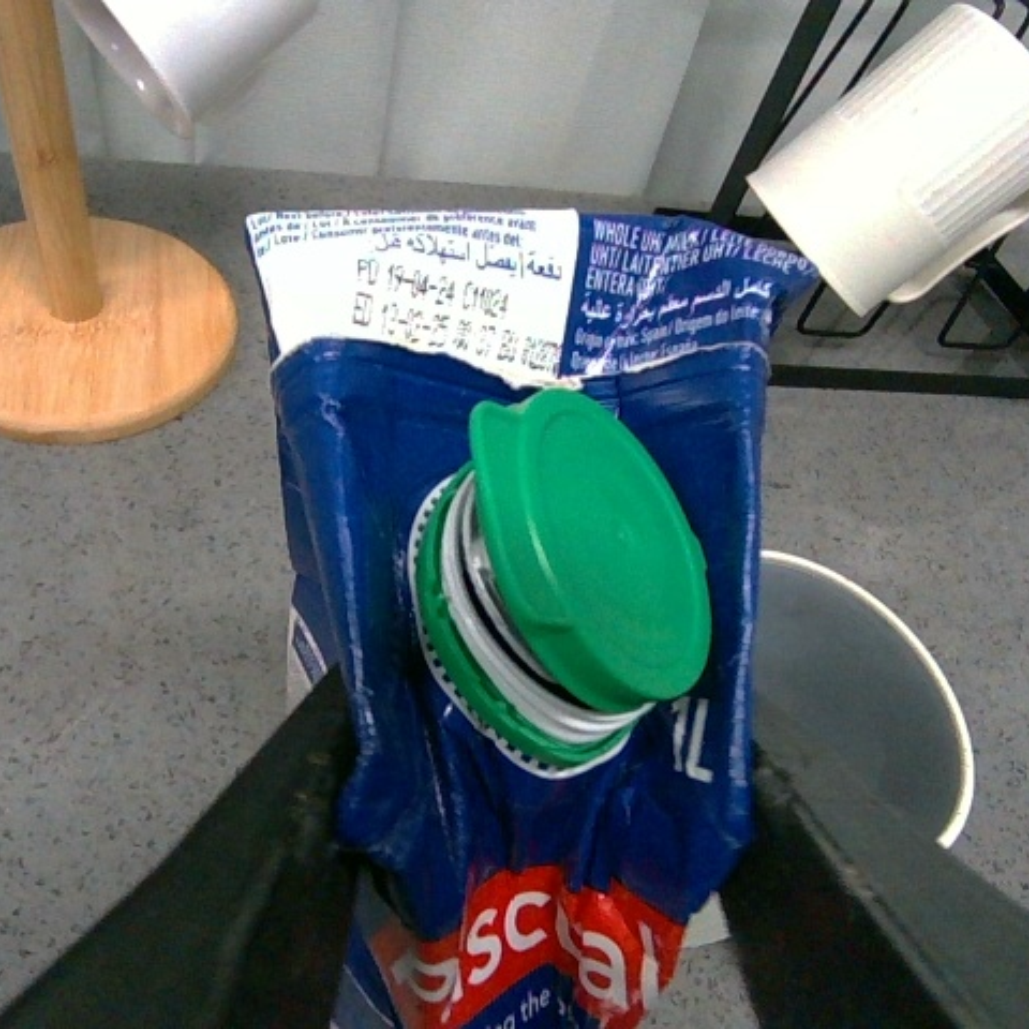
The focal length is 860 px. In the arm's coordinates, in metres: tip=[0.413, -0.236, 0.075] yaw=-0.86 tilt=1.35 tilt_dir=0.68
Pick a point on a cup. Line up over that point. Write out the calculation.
Cup: pixel (925, 166)
Spot straight below the gripper: (526, 682)
Error right in the image ~ 0.180 m
Error up in the image ~ 0.273 m
Image right, in the arm's axes = (cos(yaw), sin(yaw)) = (cos(-0.86), sin(-0.86)) = (0.652, -0.758)
Image up, in the arm's axes = (-sin(yaw), cos(yaw)) = (0.758, 0.652)
Move = error right * image right + error up * image up = 0.180 * (0.652, -0.758) + 0.273 * (0.758, 0.652) = (0.324, 0.042) m
Goal = tip + move = (0.413, -0.236) + (0.324, 0.042) = (0.737, -0.194) m
Length of the move = sqrt(0.324**2 + 0.042**2) = 0.327 m
Already lined up (within 0.02 m)? 0.327 >= 0.02, so no
